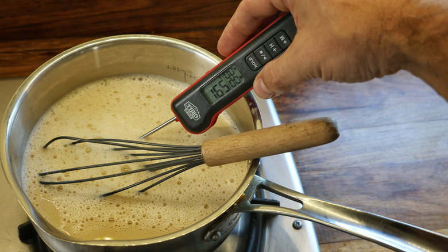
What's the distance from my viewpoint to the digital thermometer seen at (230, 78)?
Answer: 0.476 meters
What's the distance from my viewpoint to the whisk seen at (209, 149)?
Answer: 0.443 meters
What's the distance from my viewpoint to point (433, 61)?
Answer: 0.408 meters
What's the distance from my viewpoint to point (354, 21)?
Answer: 0.413 meters
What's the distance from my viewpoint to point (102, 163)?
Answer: 0.517 meters
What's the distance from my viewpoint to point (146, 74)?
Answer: 0.589 meters
